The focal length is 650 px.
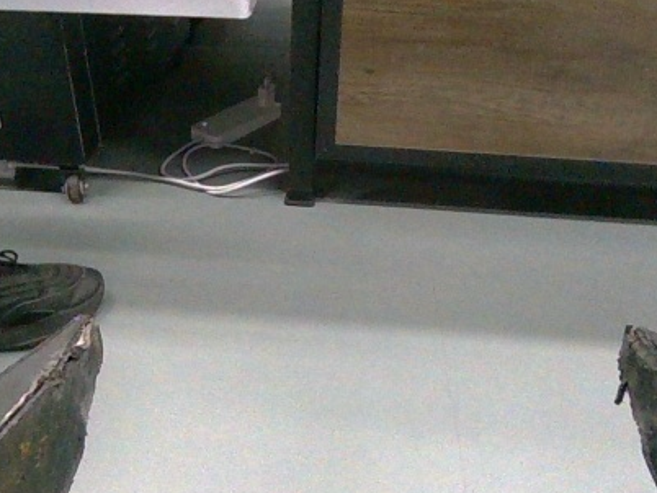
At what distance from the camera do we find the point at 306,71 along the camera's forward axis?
35.71 inches

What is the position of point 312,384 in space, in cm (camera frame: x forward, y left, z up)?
(76.7, 1.9, -15.9)

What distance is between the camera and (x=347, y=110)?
936 mm

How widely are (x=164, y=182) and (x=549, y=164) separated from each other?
0.613 m

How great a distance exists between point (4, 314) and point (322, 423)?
39.7cm

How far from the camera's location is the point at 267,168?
1.100m

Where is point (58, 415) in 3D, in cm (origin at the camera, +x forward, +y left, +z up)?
(8.5, 3.5, -2.2)

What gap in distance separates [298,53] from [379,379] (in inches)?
17.79

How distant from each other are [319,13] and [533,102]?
1.062 ft

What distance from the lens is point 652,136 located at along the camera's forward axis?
93.8 centimetres

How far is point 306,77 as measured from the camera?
912mm

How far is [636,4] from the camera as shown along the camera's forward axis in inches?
32.83

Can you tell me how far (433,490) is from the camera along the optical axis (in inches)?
26.17

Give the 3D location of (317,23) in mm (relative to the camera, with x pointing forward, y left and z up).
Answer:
(869, 15, 303)

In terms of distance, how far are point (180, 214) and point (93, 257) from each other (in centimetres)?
15.6

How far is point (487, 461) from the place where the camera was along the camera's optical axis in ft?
2.271

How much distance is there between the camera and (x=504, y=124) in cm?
93.7

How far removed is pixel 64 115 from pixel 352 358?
57.4 centimetres
